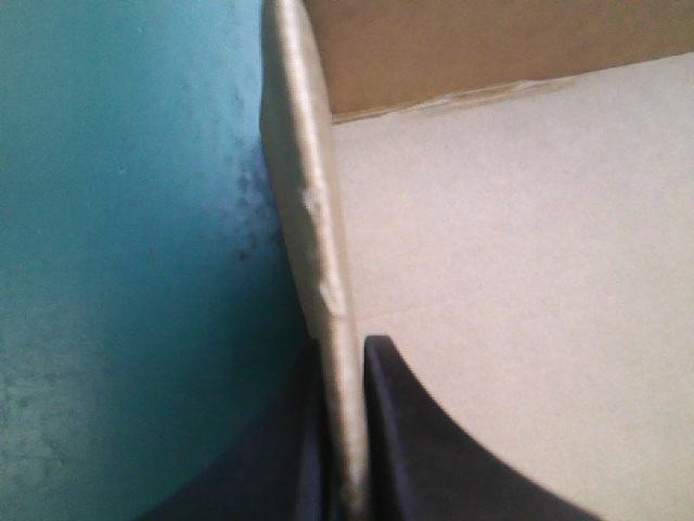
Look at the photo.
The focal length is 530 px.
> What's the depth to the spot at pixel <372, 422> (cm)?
Relative to the camera, the spot at pixel <372, 422> sits at a depth of 9.0 centimetres.
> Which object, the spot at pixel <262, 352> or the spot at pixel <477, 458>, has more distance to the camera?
Looking at the spot at pixel <262, 352> and the spot at pixel <477, 458>, the one further back is the spot at pixel <262, 352>.
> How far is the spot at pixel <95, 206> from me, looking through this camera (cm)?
In this image, the depth of the spot at pixel <95, 206> is roughly 18.0 centimetres.
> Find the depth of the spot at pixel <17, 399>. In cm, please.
The camera's distance to the spot at pixel <17, 399> comes out to 17.5 centimetres.
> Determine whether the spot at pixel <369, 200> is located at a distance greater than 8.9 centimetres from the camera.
Yes
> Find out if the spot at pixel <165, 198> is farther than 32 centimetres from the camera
No
